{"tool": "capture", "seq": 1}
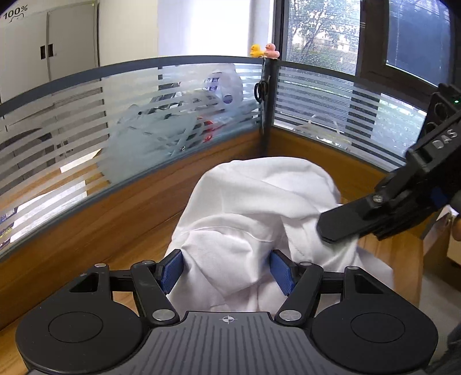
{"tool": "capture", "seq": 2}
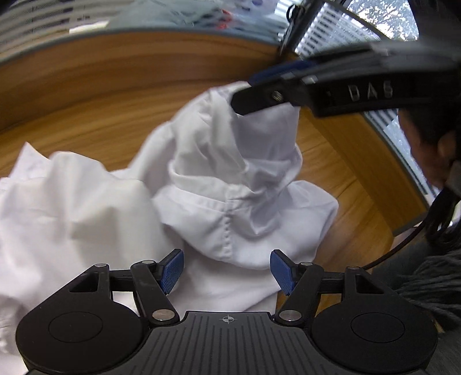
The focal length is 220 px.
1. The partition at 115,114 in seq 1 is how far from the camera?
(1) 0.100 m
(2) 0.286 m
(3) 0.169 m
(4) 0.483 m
(2)
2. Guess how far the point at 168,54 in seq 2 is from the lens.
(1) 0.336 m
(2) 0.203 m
(1)
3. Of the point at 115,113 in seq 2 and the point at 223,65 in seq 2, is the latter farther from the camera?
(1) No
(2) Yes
(2)
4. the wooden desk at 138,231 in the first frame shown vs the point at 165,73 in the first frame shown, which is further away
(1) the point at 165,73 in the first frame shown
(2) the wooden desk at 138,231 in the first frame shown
(2)
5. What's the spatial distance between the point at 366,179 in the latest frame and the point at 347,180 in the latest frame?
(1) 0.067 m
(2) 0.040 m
(1)
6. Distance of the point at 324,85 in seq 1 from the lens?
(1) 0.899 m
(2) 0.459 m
(2)
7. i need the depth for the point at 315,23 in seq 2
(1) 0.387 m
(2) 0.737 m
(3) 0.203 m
(1)
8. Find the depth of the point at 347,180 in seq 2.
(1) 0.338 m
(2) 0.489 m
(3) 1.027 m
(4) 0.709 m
(2)
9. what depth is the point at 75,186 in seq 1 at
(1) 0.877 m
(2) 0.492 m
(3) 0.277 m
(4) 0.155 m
(3)
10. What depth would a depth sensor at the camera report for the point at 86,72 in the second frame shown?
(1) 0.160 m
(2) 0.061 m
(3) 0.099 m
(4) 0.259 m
(4)
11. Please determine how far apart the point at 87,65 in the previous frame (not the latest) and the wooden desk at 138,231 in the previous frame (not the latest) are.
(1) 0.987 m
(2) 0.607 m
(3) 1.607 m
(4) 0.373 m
(3)
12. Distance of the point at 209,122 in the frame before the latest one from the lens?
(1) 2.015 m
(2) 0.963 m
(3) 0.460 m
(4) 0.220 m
(3)
